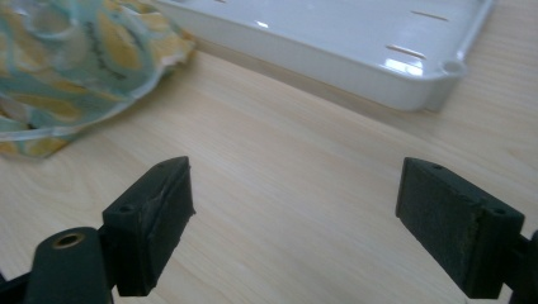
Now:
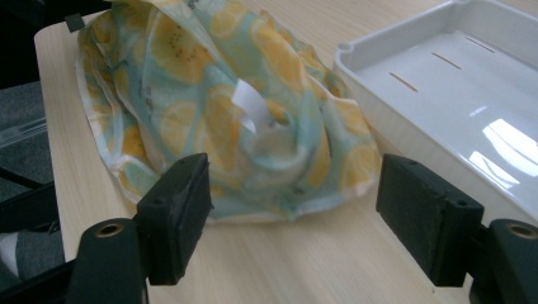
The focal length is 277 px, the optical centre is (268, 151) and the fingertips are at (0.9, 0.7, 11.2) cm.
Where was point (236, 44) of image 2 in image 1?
out of view
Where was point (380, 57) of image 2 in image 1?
out of view
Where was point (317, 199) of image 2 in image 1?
[145, 84]
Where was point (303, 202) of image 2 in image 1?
[134, 88]
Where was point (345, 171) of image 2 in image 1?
[152, 52]
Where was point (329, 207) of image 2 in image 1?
[156, 85]
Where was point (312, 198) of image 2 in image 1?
[141, 84]
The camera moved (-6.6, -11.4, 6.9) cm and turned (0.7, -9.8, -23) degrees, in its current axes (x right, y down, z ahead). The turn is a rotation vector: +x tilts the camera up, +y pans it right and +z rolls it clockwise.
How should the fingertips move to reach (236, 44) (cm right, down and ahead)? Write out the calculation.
Same point in image 1: out of view, so can't triangulate
Depth by eye ≈ 16.9 cm
Right of the camera = (x - centre x) × depth / focal length = (236 - 268) × 16.9 / 277 = -2.0 cm
Down from the camera = (y - centre y) × depth / focal length = (44 - 151) × 16.9 / 277 = -6.5 cm
Offset = (right, down, depth) - fingertips = (-2.0, -6.5, 16.9) - (0.9, 0.7, 11.2) = (-2.9, -7.2, 5.7) cm
Would the fingertips close on that exact spot? no
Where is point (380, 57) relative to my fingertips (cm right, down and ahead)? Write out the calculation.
Same point in image 1: out of view, so can't triangulate
Depth by eye ≈ 28.2 cm
Right of the camera = (x - centre x) × depth / focal length = (380 - 268) × 28.2 / 277 = 11.4 cm
Down from the camera = (y - centre y) × depth / focal length = (57 - 151) × 28.2 / 277 = -9.6 cm
Offset = (right, down, depth) - fingertips = (11.4, -9.6, 28.2) - (0.9, 0.7, 11.2) = (10.5, -10.3, 17.0) cm
Would the fingertips close on that exact spot? no
